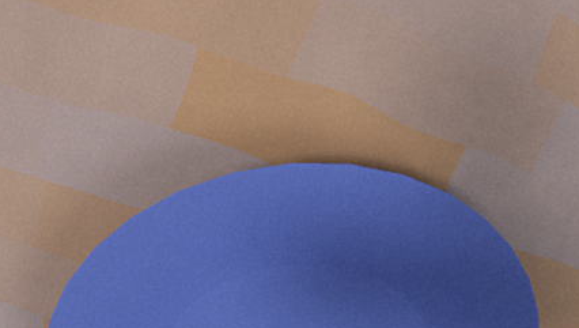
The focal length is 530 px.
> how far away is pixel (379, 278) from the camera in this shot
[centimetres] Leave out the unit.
25.1
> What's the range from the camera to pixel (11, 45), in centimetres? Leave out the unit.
20.4
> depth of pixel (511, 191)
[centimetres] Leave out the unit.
24.8
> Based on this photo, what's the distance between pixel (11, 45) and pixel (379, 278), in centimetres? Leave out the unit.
20.1
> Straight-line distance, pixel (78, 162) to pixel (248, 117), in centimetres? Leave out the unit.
7.8
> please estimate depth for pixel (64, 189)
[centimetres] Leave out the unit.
22.7
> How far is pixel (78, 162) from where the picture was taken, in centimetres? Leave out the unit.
22.4
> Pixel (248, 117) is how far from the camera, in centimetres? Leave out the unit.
22.5
